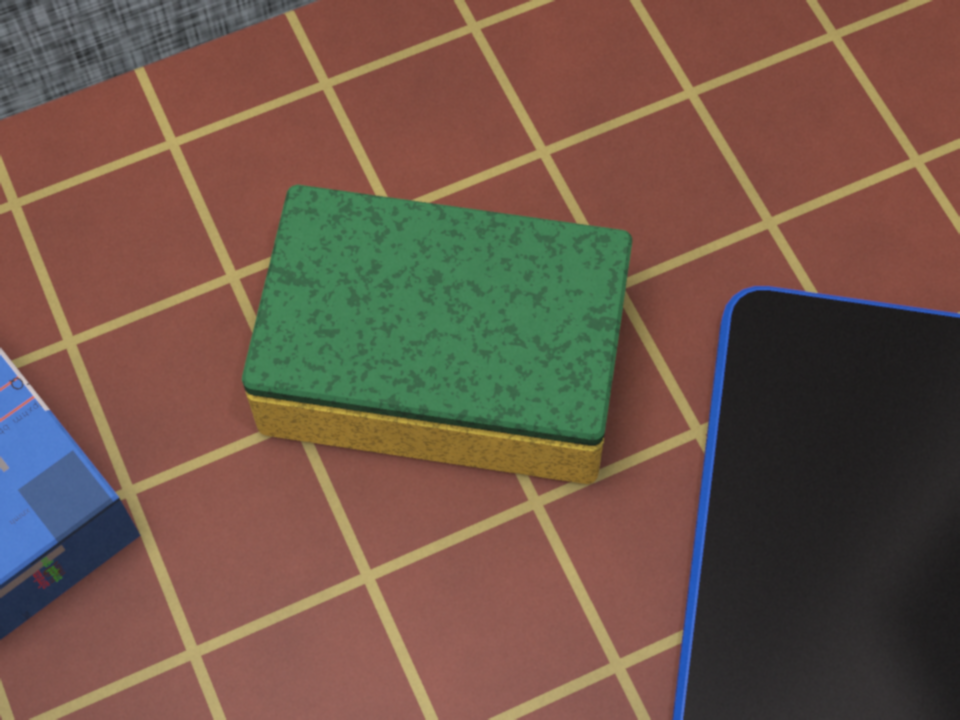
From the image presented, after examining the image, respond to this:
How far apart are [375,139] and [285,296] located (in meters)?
0.073

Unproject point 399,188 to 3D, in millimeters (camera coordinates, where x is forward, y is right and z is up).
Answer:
(463, -21, 46)

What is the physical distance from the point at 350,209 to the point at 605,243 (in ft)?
0.206

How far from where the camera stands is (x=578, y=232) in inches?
16.57

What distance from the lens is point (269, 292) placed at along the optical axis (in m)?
0.415

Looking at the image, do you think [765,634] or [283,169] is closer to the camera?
[765,634]

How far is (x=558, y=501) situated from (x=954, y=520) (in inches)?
3.73

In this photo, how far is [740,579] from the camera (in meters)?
0.409

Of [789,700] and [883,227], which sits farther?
[883,227]

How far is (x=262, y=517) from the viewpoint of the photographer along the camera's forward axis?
42.5cm

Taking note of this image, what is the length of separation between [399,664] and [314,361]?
74 mm

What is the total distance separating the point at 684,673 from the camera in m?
0.400

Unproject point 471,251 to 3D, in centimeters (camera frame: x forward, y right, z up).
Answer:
(41.9, -0.2, 2.6)

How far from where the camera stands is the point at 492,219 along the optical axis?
0.423 m

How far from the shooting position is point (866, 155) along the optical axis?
1.530ft

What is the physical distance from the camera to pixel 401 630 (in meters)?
0.413

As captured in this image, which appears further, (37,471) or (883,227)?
(883,227)

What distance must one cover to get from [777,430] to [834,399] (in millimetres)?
17

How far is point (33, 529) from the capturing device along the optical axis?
39.4 centimetres

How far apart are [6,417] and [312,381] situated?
72mm

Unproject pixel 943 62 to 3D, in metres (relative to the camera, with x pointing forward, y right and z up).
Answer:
(0.478, 0.128, 0.082)
